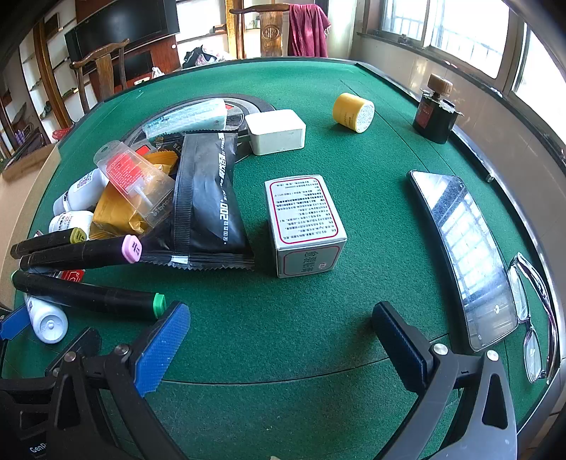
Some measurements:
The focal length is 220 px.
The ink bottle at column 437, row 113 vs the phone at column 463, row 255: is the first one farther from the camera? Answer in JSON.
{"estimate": true}
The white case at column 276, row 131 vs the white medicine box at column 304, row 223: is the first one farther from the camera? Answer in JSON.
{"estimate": true}
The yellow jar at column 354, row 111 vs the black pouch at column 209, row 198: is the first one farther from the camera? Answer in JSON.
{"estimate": true}
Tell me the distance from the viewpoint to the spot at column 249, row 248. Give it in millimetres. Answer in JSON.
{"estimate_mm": 124}
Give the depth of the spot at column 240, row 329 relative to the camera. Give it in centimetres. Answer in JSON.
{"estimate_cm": 10.9}
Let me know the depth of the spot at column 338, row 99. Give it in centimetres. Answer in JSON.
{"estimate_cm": 19.3}
